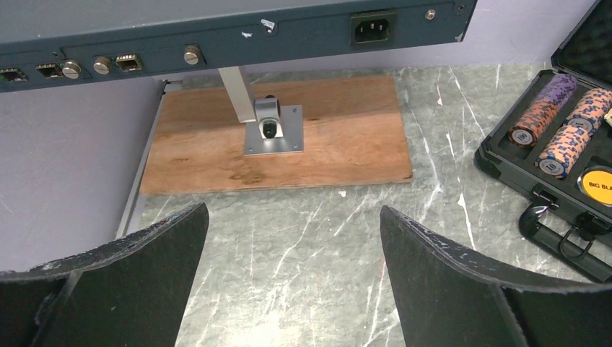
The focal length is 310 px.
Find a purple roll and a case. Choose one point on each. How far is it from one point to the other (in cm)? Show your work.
Purple roll: at (557, 90), depth ~ 46.4 cm
Case: at (504, 160), depth ~ 43.5 cm
Gap across the image ~ 14.6 cm
Depth gap = 46.4 - 43.5 = 2.9 cm
Straight-line distance = sqrt(gap across the image**2 + depth gap**2) = sqrt(14.6**2 + 2.9**2) = 14.9 cm
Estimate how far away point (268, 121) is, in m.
0.490
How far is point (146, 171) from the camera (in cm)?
52.5
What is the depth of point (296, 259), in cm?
44.4
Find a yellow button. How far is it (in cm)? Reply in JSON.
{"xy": [595, 182], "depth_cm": 40.4}
